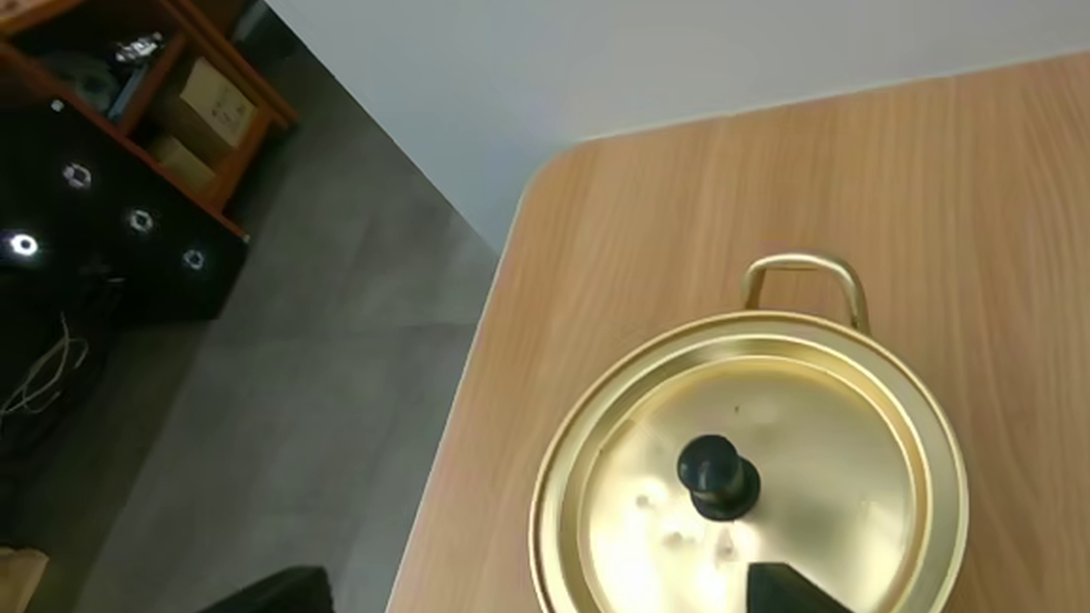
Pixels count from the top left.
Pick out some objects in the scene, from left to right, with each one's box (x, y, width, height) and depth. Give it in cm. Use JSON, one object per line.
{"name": "white cable", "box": [0, 312, 89, 119], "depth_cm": 206.9}
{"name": "black panel", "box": [0, 100, 246, 224], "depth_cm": 169.1}
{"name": "wooden shelf", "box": [0, 40, 244, 196], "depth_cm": 159.3}
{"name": "wooden shelf", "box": [115, 32, 72, 104], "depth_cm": 185.5}
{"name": "cardboard box", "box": [149, 134, 67, 61], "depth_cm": 193.4}
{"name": "cardboard box", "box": [153, 59, 104, 106], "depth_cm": 195.6}

